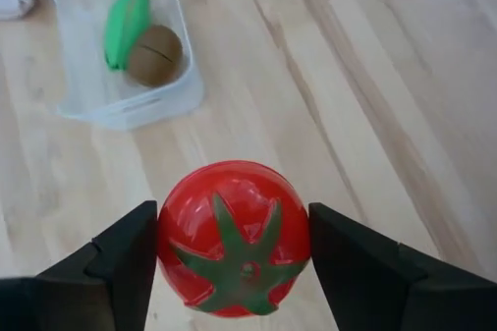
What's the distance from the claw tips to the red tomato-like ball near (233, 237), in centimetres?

1.8

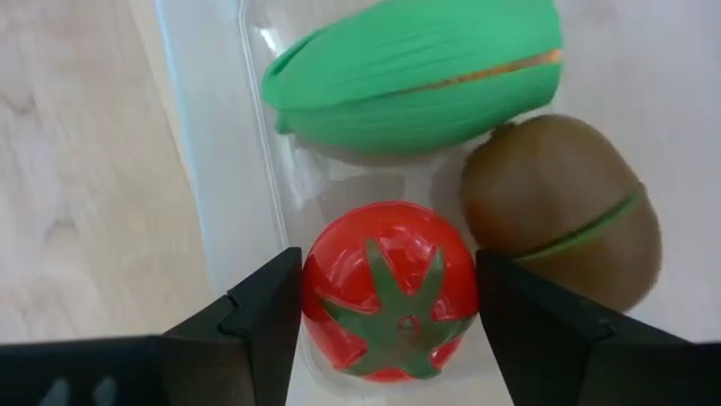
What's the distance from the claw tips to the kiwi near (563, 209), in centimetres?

4.8

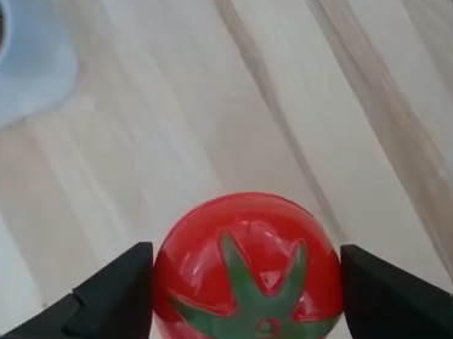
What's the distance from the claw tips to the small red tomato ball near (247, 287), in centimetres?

1.8

